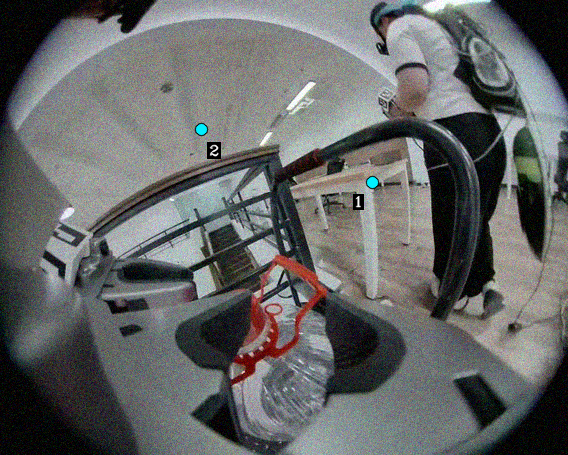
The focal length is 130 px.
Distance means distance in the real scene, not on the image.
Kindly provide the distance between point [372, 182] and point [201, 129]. 17.2 feet
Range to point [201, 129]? 11.0 feet
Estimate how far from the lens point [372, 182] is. 1.7 feet
